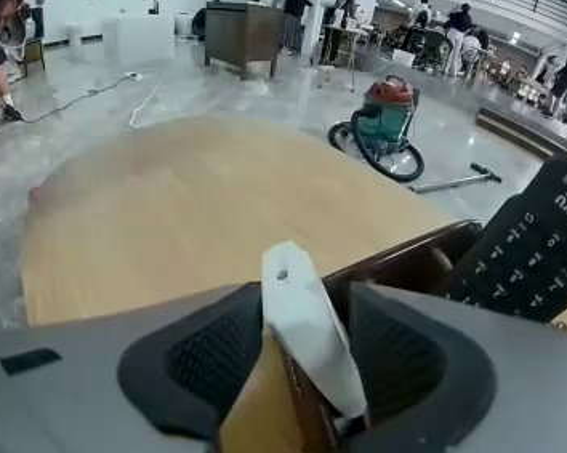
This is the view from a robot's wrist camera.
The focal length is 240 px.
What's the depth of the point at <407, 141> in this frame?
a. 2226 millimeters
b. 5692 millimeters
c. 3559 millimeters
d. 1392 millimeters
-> d
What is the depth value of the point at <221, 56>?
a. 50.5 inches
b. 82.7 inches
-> b
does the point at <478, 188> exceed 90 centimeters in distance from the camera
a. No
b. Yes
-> b
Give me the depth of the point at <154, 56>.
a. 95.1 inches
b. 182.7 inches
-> a
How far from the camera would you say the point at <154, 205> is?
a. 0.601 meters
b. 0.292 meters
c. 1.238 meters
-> b
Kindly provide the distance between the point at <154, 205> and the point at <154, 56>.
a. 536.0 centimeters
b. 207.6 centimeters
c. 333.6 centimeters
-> c
